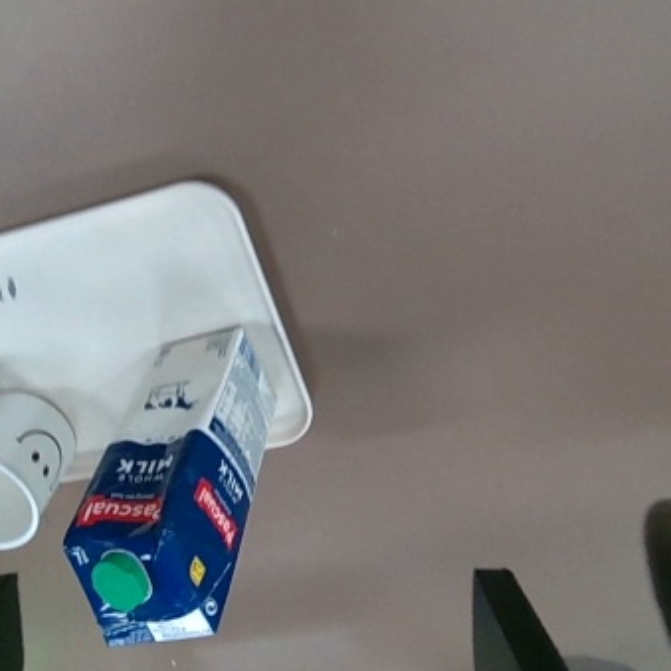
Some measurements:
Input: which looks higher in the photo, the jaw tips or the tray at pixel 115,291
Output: the tray at pixel 115,291
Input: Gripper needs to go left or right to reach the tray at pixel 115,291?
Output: left
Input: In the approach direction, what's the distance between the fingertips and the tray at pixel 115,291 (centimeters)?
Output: approximately 40.6 centimeters
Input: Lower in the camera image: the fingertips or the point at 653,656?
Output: the point at 653,656
